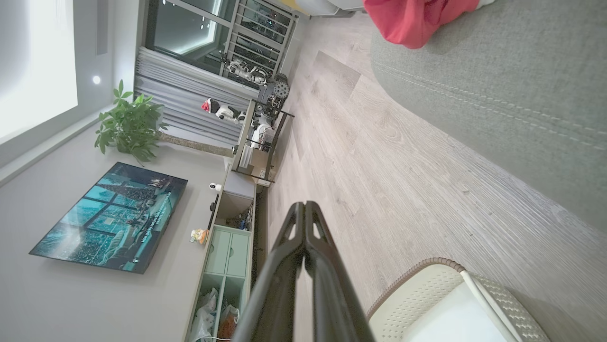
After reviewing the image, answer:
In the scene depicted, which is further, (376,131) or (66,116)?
(66,116)

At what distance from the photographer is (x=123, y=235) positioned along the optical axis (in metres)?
1.887

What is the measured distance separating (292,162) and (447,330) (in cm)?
168.0

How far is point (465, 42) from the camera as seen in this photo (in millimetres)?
270

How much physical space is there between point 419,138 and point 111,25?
13.989 ft

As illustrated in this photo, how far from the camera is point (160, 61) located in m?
3.373

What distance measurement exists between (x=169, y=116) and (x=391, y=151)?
3.659 meters

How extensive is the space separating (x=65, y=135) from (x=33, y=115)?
327mm

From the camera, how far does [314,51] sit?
240.1cm

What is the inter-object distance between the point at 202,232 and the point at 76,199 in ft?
3.847

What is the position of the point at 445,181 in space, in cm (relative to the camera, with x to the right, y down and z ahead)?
(36.0, 2.6, 59.5)

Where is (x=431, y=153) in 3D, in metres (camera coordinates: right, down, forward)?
(0.360, -0.050, 0.660)

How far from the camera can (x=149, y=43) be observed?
3542 mm

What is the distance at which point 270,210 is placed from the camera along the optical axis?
7.672 feet

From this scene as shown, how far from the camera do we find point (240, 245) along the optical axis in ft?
6.248

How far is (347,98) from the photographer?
130.5 cm

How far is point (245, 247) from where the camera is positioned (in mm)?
1909

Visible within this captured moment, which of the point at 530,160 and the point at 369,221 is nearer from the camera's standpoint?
the point at 530,160

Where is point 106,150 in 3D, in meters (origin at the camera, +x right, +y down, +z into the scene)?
(-2.239, -0.243, 2.678)

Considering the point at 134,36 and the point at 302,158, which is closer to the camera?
the point at 302,158

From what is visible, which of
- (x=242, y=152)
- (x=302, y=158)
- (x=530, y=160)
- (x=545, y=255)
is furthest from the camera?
(x=242, y=152)

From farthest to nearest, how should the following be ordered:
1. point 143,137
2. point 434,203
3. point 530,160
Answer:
point 143,137 → point 434,203 → point 530,160

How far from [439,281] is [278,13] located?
3.901 meters
